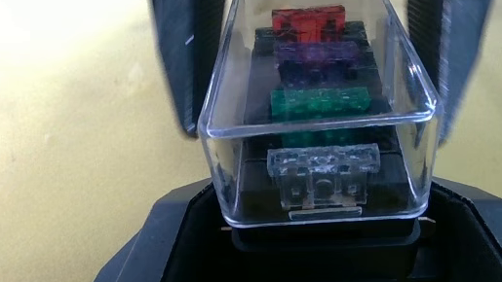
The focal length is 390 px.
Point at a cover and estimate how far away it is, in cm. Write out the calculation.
Pixel: (318, 101)
Edge pixels: (204, 104), (435, 91)
Span in pixels = sqrt((435 - 204)^2 + (104 - 91)^2) = 231 px
Actual span ≈ 4.1 cm
Depth = focal length * actual span / span in pixels = 390 * 4.1 / 231 = 6.9 cm
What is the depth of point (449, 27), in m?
0.079
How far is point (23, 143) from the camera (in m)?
0.143
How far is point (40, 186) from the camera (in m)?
0.126
